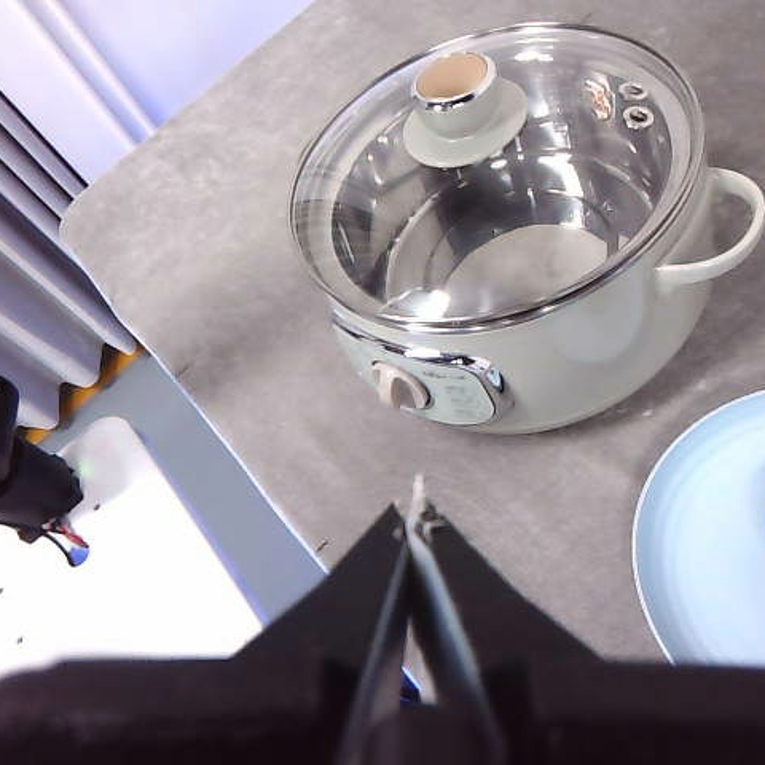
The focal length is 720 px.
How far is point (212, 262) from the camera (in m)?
0.664
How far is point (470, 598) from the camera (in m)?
0.093
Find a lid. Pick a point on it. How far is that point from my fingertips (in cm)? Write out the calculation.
Where the fingertips would meet: pixel (411, 518), depth ≈ 13.4 cm
Lid: pixel (512, 166), depth ≈ 50.8 cm
Ahead = object depth - fingertip depth = 50.8 - 13.4 = 37.4 cm
Right of the fingertips ≈ 7.1 cm
Down from the fingertips ≈ -17.7 cm
Total distance = √(ahead² + right² + down²) = √(37.4² + 7.1² + (-17.7)²) = 42.0 cm
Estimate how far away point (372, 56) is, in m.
0.750
